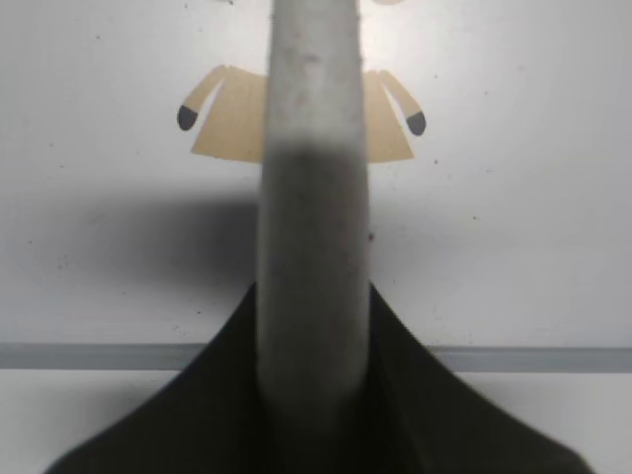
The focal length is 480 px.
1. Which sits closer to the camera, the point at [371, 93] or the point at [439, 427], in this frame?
The point at [439, 427].
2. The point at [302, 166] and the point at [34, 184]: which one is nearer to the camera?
The point at [302, 166].
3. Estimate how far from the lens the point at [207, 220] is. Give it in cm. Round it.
About 14 cm.
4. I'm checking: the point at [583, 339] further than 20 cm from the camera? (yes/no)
No.
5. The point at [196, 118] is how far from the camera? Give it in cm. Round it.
About 13 cm.
